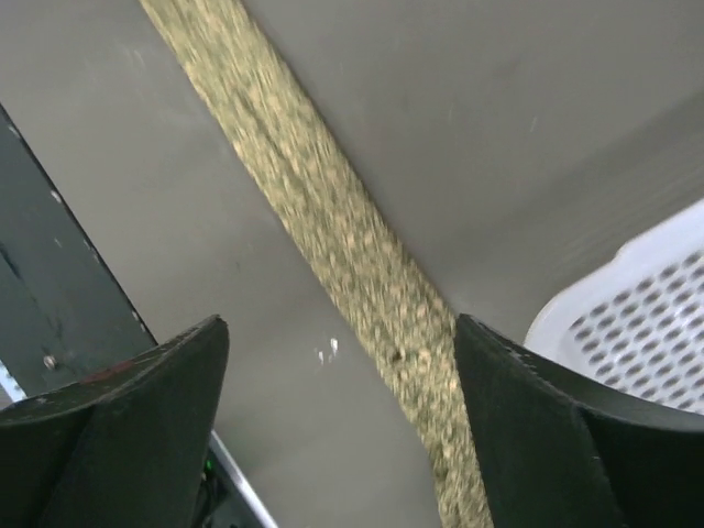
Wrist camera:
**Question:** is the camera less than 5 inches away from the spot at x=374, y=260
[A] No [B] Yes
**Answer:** [A] No

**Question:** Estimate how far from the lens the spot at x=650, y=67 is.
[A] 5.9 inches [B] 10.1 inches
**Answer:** [B] 10.1 inches

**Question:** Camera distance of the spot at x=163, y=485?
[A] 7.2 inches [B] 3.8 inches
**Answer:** [B] 3.8 inches

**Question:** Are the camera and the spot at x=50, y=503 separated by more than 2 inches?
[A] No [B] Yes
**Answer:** [B] Yes

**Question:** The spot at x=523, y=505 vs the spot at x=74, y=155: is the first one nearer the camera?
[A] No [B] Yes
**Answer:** [B] Yes

